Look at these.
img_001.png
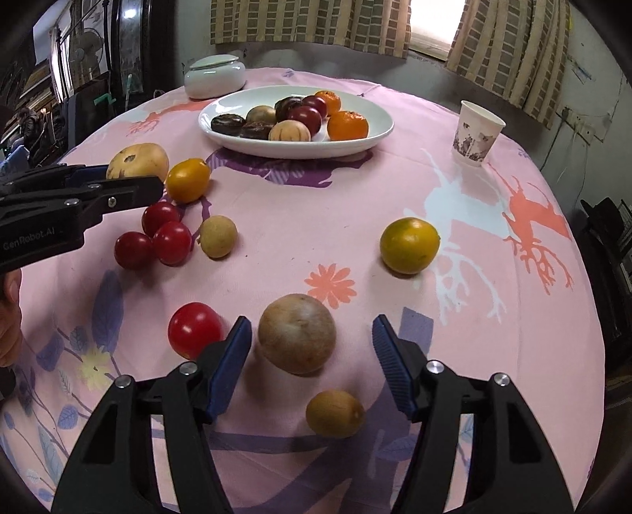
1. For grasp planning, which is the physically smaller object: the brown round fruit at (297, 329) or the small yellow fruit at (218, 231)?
The small yellow fruit
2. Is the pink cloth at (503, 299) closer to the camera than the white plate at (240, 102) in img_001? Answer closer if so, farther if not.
Closer
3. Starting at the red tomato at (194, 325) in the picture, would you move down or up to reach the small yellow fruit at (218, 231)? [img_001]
Up
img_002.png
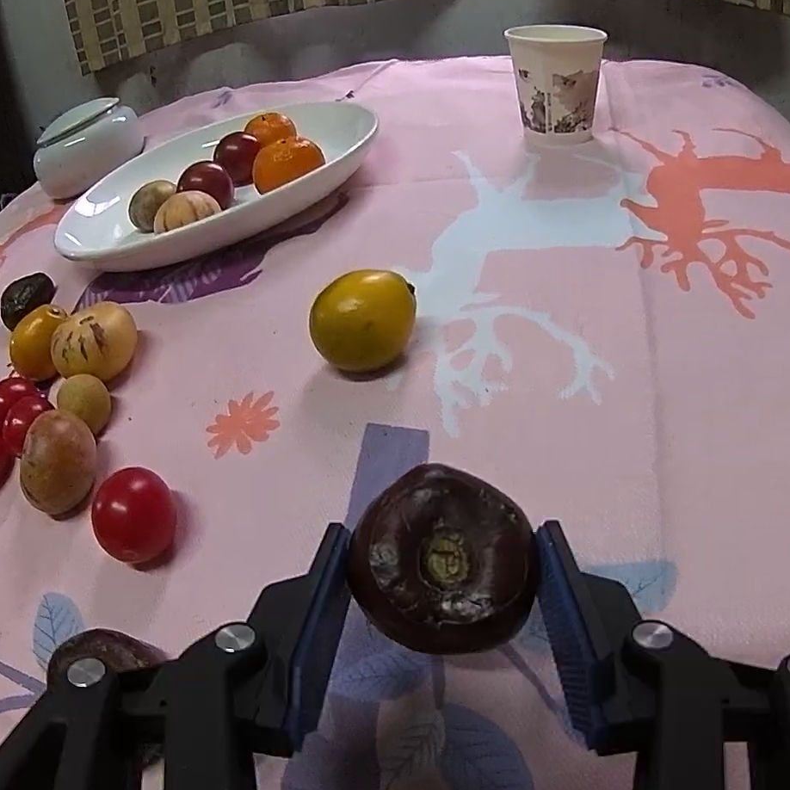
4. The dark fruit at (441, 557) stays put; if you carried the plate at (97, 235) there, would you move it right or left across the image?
Right
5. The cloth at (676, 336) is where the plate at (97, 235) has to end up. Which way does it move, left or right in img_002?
Right
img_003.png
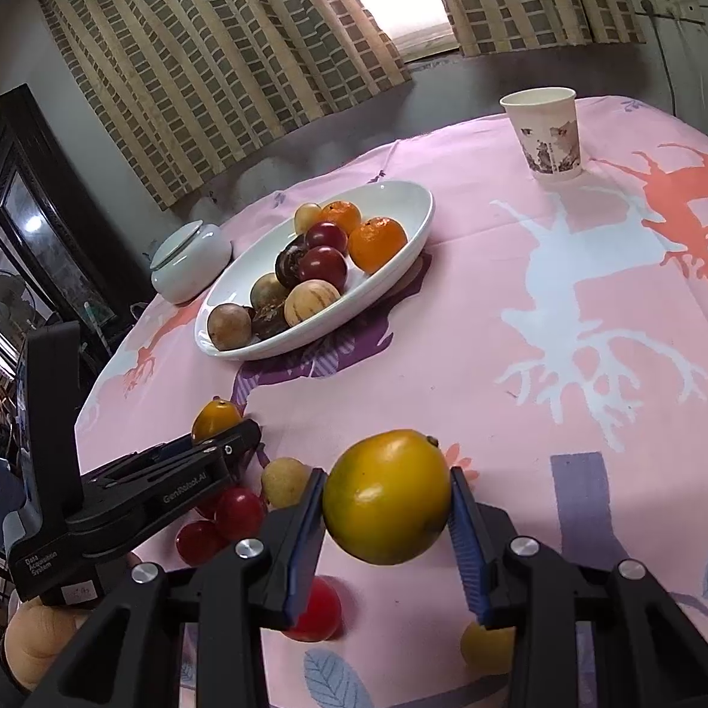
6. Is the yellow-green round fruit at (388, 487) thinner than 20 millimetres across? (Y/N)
N
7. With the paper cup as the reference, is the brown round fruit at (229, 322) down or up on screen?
Down
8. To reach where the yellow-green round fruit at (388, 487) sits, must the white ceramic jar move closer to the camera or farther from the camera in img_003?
Closer
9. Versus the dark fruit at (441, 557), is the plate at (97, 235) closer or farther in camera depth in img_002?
Farther
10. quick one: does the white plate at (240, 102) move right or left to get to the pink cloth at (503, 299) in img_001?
Right
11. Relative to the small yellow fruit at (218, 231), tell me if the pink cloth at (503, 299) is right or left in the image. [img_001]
Right
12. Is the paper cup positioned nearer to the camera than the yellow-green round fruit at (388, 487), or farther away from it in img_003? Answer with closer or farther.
Farther
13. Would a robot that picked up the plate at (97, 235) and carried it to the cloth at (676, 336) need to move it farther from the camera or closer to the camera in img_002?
Closer
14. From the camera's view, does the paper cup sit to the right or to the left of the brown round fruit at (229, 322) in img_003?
Right
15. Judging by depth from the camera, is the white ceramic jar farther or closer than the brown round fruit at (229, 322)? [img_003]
Farther
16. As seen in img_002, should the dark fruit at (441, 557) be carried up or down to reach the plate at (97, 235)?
Up
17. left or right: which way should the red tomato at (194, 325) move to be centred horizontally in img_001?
Right
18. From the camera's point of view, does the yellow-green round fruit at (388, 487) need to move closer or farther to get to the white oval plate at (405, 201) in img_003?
Farther
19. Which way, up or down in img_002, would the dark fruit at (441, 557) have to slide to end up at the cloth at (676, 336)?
Up
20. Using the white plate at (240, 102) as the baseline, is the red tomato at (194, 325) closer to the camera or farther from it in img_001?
Closer
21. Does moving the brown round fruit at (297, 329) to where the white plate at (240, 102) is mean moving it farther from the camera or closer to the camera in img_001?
Farther
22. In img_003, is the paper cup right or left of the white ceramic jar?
Right
